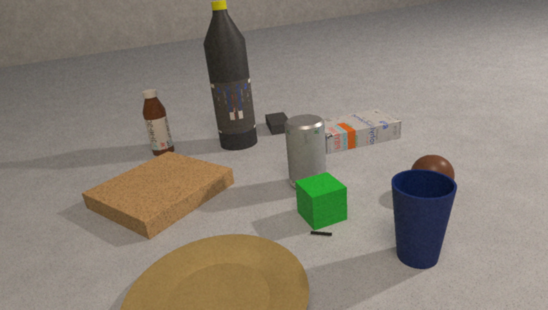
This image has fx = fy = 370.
Which is nearer to us in this shot, the can located at (305, 146) or the box located at (276, 123)? Use a full sentence.
Answer: Checking the can located at (305, 146) against the box located at (276, 123), the one with less depth is the can.
Does the camera see pixel (296, 112) at a greater distance than the bottle located at (156, 123)? Yes or no?
Answer: yes
farther from camera: pixel (144, 115) than pixel (26, 254)? Yes or no?
Answer: yes
What's the distance to pixel (163, 254) from the camera position? Use a full sentence.
Answer: Looking through the camera, pixel (163, 254) is about 51.4 cm away.
